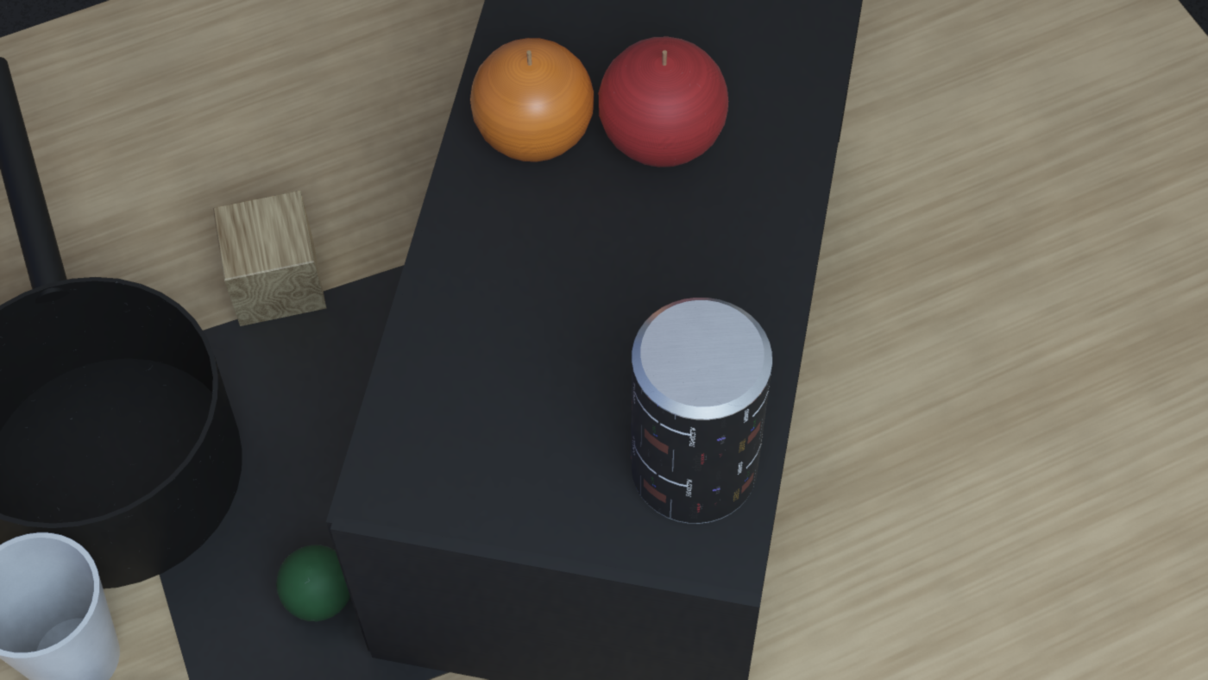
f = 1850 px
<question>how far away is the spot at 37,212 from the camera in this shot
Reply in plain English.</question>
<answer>The range from the camera to the spot at 37,212 is 45.5 inches.</answer>
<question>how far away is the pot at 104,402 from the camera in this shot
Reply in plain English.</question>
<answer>The range from the camera to the pot at 104,402 is 47.2 inches.</answer>
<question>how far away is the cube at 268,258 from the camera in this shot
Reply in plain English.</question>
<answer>The range from the camera to the cube at 268,258 is 46.8 inches.</answer>
